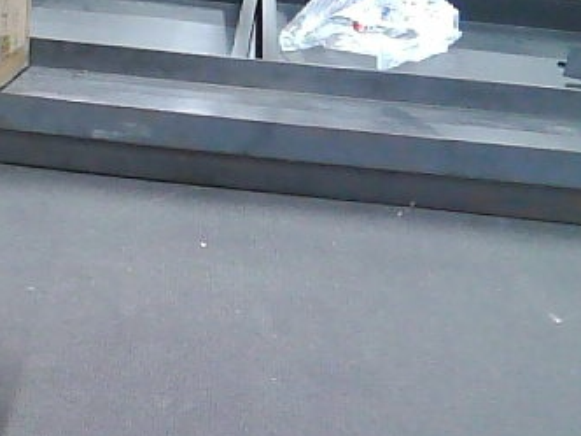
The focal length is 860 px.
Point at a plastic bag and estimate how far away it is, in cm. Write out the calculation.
Pixel: (357, 16)
Edge pixels: (305, 8), (458, 38)
Apparent size = √((458 − 305)² + (38 − 8)²) = 156 px
True size ≈ 28.1 cm
Depth = focal length × true size / apparent size = 860 × 28.1 / 156 = 154.9 cm
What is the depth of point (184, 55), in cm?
111.0
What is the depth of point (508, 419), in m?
0.61
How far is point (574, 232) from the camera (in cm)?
86.0
